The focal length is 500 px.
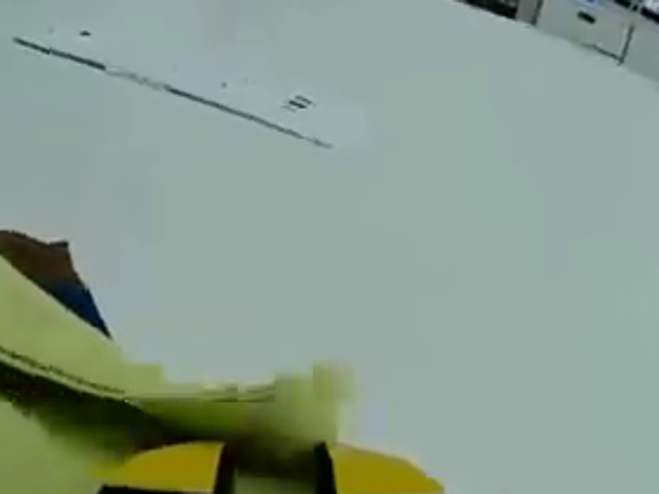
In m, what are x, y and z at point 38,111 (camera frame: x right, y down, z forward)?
(-0.170, -0.079, 0.248)

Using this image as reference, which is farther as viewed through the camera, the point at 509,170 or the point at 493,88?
the point at 493,88

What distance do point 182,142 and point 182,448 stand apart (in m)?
0.185

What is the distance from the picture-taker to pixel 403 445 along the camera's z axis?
13.9 cm

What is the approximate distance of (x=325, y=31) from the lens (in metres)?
0.447

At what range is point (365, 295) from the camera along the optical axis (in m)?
0.187

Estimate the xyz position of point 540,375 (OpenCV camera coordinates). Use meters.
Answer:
(0.079, 0.048, 0.169)

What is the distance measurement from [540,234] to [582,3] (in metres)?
1.912

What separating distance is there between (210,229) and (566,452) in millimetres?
160

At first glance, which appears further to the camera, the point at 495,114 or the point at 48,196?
the point at 495,114

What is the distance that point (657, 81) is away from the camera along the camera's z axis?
1657 millimetres

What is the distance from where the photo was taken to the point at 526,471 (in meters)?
0.138

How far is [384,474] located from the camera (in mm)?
96

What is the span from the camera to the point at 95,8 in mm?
420

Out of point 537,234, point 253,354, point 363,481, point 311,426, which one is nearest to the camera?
point 363,481

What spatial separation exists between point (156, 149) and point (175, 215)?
0.057m

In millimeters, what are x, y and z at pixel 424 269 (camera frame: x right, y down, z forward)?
(40, 10, 204)

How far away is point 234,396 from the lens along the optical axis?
114 mm

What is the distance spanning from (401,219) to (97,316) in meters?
0.139

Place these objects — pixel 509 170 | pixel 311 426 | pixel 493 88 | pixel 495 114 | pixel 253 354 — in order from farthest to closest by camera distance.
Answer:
pixel 493 88
pixel 495 114
pixel 509 170
pixel 253 354
pixel 311 426

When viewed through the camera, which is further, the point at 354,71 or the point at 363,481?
the point at 354,71

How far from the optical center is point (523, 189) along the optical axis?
275mm

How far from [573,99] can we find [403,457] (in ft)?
1.417
